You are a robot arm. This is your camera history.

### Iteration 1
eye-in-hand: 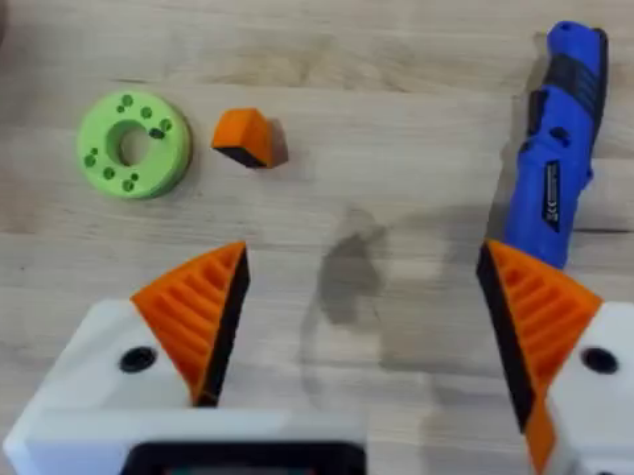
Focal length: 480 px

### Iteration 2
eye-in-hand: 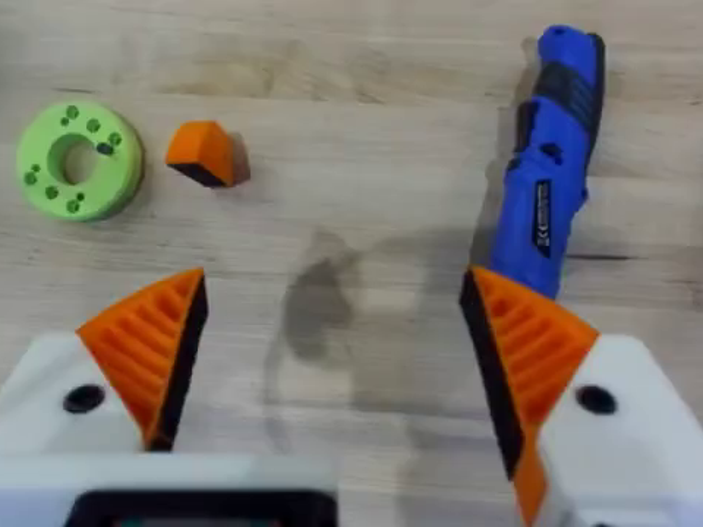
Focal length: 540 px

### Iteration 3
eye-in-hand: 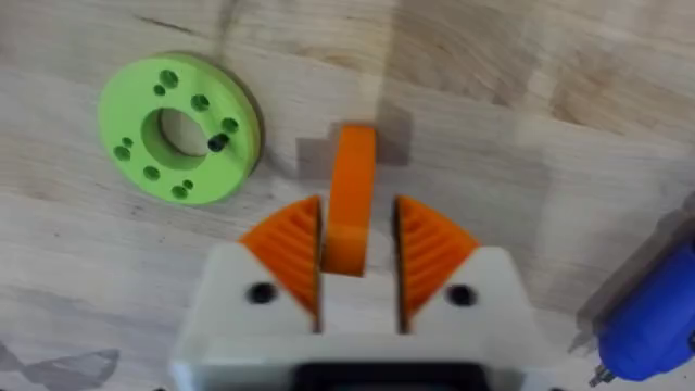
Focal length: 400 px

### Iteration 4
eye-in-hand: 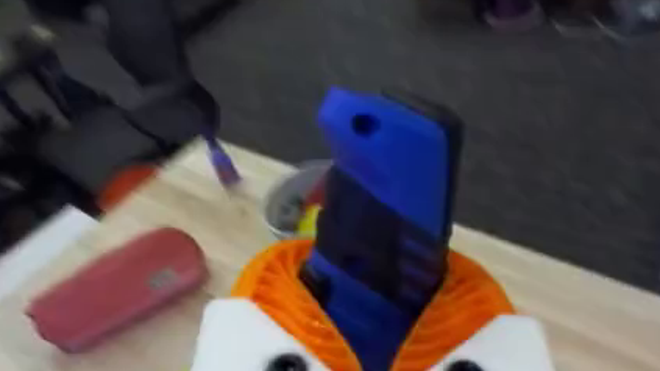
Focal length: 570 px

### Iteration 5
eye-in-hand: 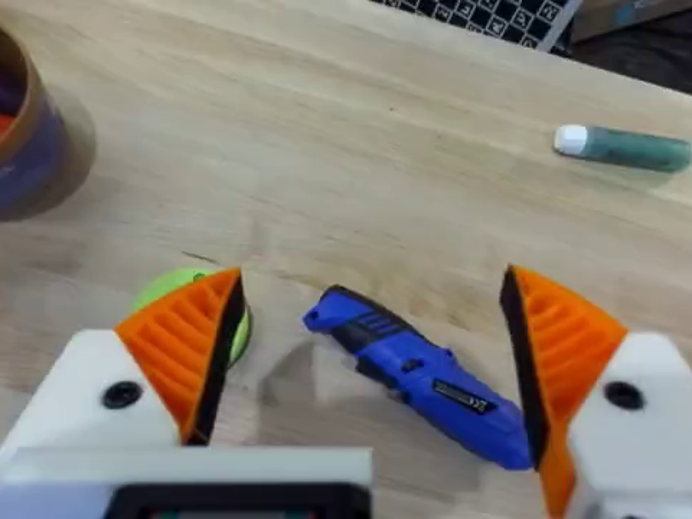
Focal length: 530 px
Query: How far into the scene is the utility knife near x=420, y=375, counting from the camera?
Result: 36.4 cm
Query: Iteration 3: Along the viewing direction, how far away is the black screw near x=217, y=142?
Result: 21.4 cm
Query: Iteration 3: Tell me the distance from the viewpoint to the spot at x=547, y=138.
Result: 23.3 cm
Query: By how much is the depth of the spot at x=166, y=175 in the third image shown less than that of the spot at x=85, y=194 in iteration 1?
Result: 19.3 cm
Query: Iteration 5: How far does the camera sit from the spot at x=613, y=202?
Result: 50.4 cm
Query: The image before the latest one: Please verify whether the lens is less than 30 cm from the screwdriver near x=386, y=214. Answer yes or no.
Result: yes
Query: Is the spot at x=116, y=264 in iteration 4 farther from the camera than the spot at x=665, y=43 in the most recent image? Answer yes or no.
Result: no
